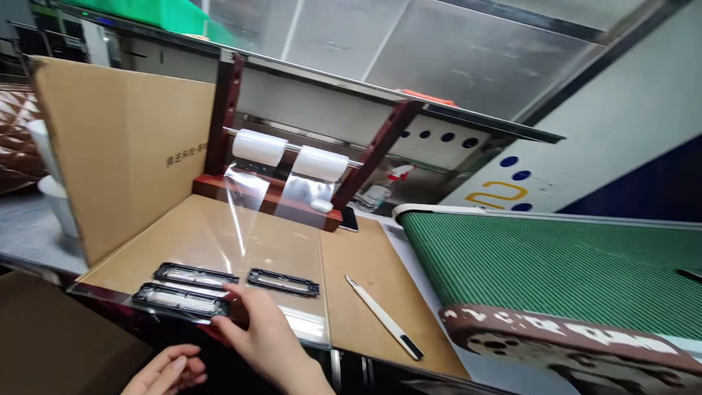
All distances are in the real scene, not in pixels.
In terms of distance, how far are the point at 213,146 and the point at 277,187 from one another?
213mm

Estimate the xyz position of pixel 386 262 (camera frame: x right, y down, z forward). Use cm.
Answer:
(7.3, 20.0, 52.1)

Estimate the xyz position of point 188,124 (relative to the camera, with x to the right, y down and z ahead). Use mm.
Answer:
(-313, -199, 301)

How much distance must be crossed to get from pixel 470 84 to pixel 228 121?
594 mm

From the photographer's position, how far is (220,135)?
378 millimetres

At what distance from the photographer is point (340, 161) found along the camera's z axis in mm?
459

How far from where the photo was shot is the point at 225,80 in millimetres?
308

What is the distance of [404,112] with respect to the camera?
421mm

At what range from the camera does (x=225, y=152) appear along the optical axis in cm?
43.9

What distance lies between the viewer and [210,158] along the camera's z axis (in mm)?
408

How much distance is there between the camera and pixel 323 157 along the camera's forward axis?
0.445 meters

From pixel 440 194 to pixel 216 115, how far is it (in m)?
0.770

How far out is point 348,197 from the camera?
1.741 feet

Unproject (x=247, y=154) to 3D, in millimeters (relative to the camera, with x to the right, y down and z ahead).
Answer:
(-231, -135, 400)

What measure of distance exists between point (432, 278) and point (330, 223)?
23.5 cm

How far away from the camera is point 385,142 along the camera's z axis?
45.0 centimetres
